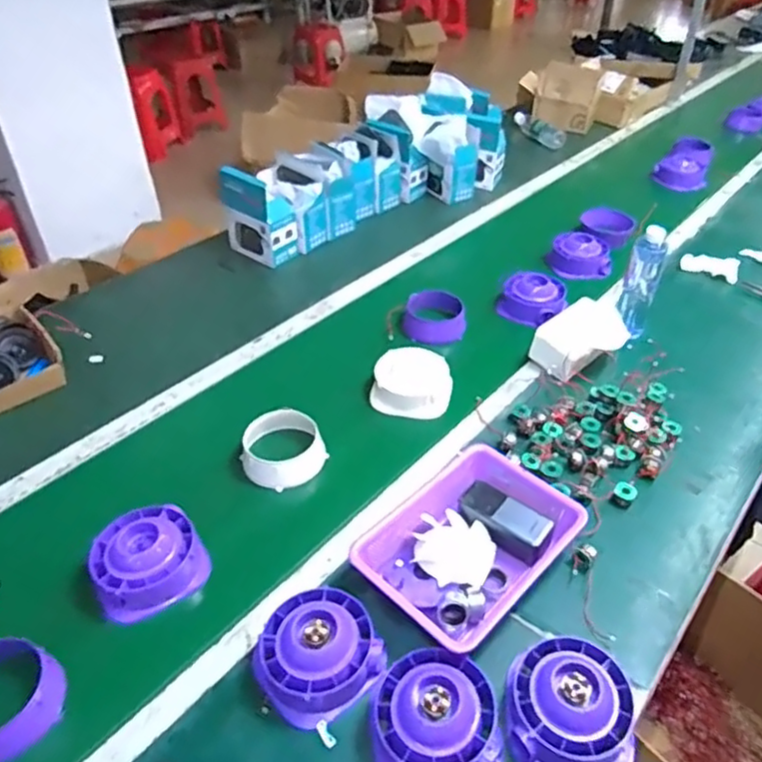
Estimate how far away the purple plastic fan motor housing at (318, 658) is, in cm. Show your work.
Edge pixels: (263, 694), (369, 614)
True size ≈ 15.5 cm
Size in the image = sqrt((369 - 263)^2 + (694 - 614)^2) = 133 px
Focal length ≈ 640 px
Distance from the camera = focal length * true size / size in the image = 640 * 15.5 / 133 = 74.6 cm
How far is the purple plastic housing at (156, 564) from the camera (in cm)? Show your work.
Edge pixels: (94, 592), (199, 536)
True size ≈ 15.9 cm
Size in the image = sqrt((199 - 94)^2 + (592 - 536)^2) = 119 px
Distance from the camera = focal length * true size / size in the image = 640 * 15.9 / 119 = 85.5 cm
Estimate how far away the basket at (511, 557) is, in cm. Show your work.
Edge pixels: (530, 472), (404, 613)
True size ≈ 25.7 cm
Size in the image = sqrt((530 - 404)^2 + (613 - 472)^2) = 189 px
Distance from the camera = focal length * true size / size in the image = 640 * 25.7 / 189 = 87.0 cm
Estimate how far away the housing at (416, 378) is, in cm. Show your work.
Edge pixels: (371, 385), (453, 385)
True size ≈ 14.6 cm
Size in the image = 453 - 371 = 82 px
Distance from the camera = focal length * true size / size in the image = 640 * 14.6 / 82 = 114.0 cm
